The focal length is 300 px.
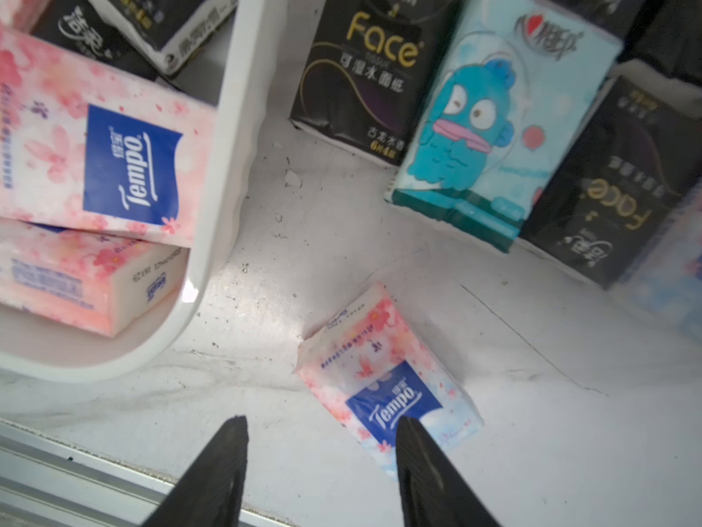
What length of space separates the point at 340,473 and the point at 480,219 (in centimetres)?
15.2

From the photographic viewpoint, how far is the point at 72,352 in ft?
0.296

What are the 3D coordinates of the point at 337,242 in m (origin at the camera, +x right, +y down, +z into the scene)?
(-0.007, -0.010, 0.146)

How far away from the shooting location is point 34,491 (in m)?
0.170

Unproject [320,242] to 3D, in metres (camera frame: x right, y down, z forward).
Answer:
(-0.015, -0.010, 0.145)

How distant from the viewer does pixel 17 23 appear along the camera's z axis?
3.75 inches

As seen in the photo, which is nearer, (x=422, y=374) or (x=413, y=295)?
(x=422, y=374)

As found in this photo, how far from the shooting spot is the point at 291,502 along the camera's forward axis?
0.179 metres

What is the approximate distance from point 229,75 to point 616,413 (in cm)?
22.9

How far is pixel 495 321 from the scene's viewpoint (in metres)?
0.158

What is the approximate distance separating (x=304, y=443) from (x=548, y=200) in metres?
0.164

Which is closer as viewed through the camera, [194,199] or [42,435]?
[194,199]

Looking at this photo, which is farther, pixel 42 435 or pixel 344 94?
pixel 42 435

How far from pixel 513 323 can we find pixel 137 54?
197 mm

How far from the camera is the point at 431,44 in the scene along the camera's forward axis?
0.112 meters

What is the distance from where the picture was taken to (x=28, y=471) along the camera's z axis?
0.548ft

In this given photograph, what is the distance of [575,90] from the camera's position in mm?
110

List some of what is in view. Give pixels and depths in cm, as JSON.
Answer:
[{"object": "storage box", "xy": [237, 112], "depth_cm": 7.0}]
